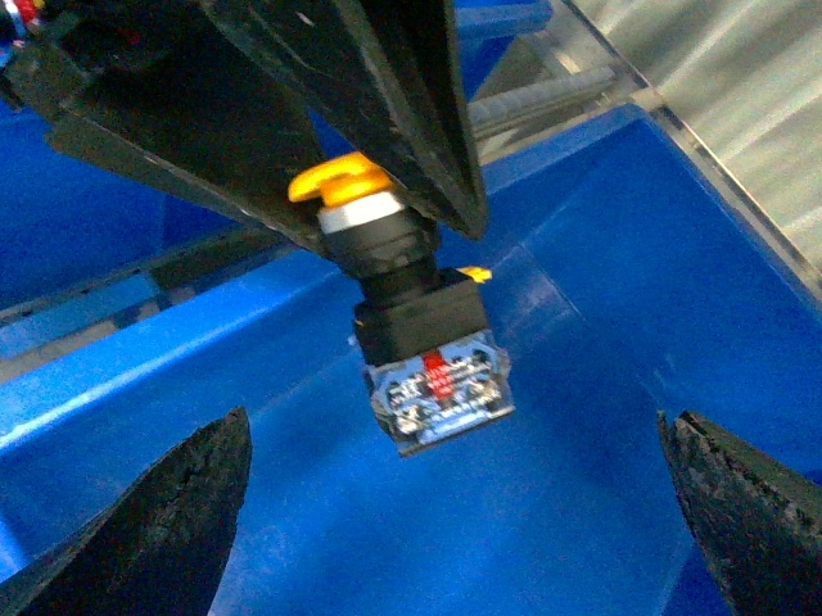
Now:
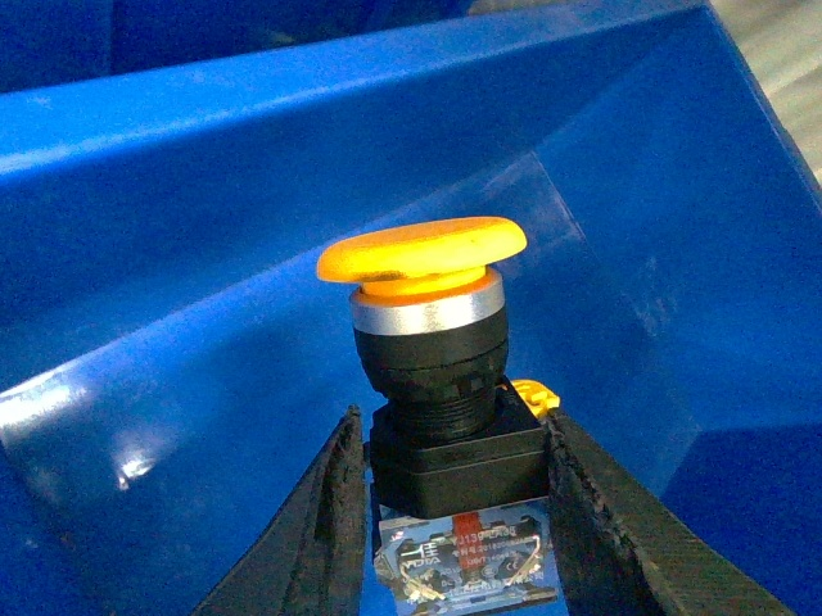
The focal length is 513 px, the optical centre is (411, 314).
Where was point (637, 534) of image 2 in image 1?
on the gripper
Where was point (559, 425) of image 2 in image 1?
on the gripper
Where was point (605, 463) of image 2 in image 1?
on the gripper
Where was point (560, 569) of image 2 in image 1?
on the gripper
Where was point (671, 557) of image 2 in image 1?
on the gripper
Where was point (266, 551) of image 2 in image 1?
on the gripper
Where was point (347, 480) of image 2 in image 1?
on the gripper
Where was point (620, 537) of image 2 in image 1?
on the gripper
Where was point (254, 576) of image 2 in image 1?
on the gripper
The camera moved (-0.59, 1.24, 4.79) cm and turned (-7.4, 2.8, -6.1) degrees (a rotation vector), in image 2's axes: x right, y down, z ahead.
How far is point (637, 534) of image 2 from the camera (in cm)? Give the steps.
Same point in image 1: it moves with the camera, so can't triangulate
Depth by eye ≈ 6.7 cm
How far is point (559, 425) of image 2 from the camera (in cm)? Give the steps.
Same point in image 1: it moves with the camera, so can't triangulate
Depth by eye ≈ 8.8 cm
